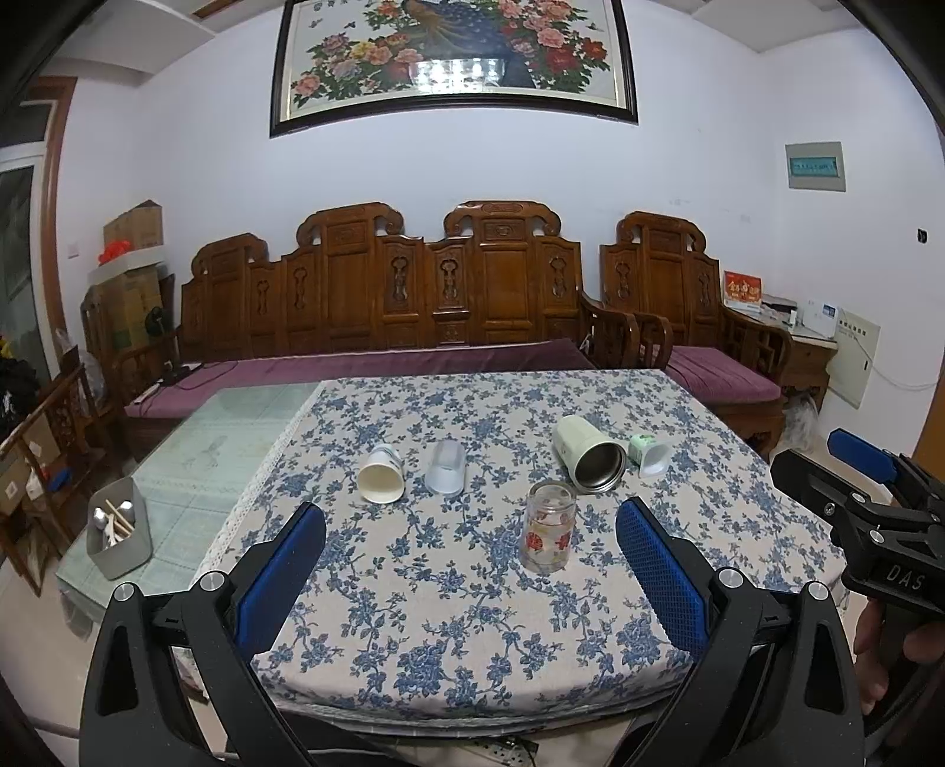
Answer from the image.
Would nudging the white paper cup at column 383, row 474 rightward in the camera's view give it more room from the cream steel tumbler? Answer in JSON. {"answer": "no"}
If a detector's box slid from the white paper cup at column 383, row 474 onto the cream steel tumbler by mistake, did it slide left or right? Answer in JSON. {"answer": "right"}
